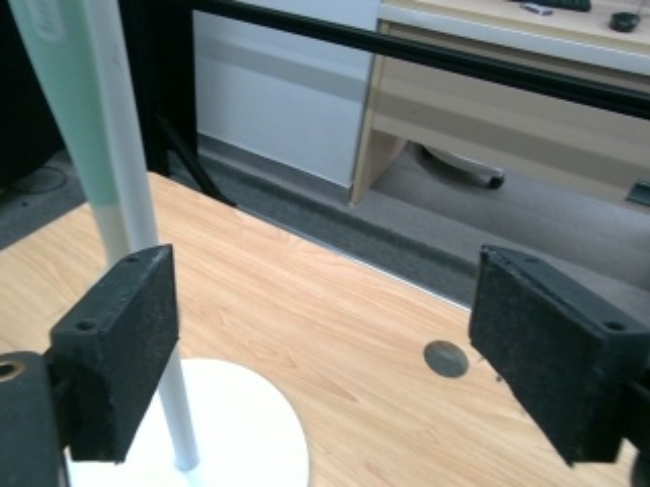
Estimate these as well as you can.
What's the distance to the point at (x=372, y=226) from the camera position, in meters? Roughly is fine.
The camera is 1.66 meters from the point at (x=372, y=226).
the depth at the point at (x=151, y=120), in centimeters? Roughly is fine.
Its depth is about 150 centimeters.
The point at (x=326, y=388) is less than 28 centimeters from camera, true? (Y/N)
N.
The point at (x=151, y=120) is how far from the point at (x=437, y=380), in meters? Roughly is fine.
Straight line: 1.38 meters.
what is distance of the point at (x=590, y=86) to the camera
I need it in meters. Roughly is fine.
It's roughly 0.89 meters from the lens.
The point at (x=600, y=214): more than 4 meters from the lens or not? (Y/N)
N.
